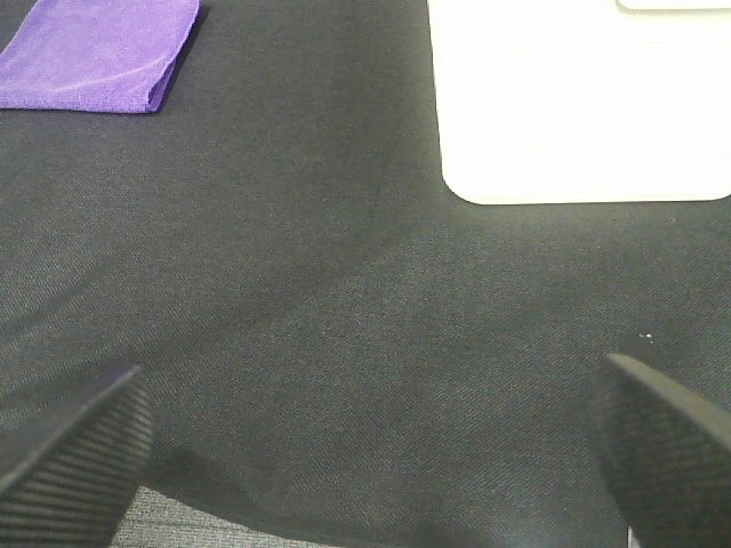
The picture puts the point at <336, 417> at a depth of 13.2 in.
The scene depth at the point at <532, 457> is 12.6 in.
The distance of the point at <399, 496> from the point at <256, 154> is about 10.9 in.
From the viewpoint of this photo, the point at <256, 154> is 18.0 in away.
Between the point at <191, 121> and the point at <399, 496>, the one that comes first in depth is the point at <399, 496>.
Along the camera's viewing axis, the point at <200, 262> is 15.7 in out.
distance from the point at <191, 121> to the point at <200, 262> is roughly 5.7 in
The distance between the lens and the point at <294, 357> is 14.0 in.
